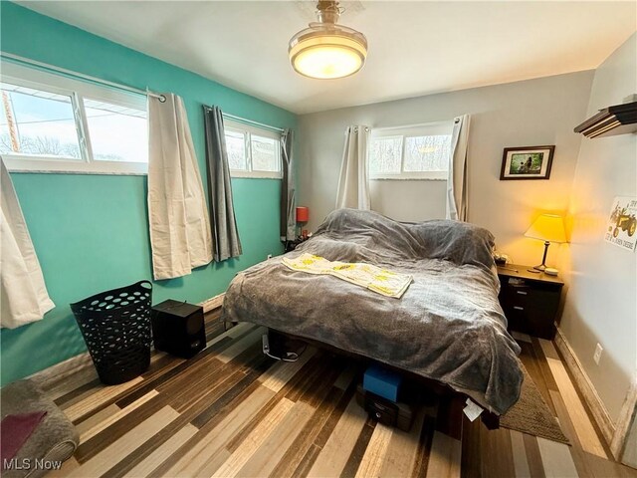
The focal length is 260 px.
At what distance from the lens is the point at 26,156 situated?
1623 mm

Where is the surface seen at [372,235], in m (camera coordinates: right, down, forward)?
(0.60, -0.04, 2.83)

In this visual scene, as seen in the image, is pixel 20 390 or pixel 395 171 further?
pixel 395 171

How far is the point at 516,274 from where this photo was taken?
2453 millimetres

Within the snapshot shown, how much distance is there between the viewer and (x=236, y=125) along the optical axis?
9.95 feet

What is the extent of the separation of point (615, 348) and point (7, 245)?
359cm

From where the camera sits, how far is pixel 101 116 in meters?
1.97

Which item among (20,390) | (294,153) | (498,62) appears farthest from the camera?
(294,153)

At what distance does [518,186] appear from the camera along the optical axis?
8.90ft

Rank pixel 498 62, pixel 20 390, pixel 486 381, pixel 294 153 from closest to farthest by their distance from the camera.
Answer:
pixel 486 381 → pixel 20 390 → pixel 498 62 → pixel 294 153

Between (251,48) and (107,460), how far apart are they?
2792 millimetres

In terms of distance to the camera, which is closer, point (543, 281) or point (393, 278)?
point (393, 278)

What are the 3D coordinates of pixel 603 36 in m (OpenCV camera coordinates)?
(2.00, -1.42, 1.80)

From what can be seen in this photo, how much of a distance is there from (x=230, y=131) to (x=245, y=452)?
2.97m

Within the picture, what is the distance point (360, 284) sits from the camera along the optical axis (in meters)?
1.78

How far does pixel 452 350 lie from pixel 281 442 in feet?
3.43

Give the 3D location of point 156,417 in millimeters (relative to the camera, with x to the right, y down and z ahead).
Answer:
(-970, 1072, 1540)

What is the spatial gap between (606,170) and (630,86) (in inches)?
21.8

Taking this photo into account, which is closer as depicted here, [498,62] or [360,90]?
[498,62]

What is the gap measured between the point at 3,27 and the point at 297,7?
171 cm

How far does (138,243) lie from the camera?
223 cm

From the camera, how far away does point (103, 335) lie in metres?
1.68

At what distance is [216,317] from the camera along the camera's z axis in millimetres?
2762
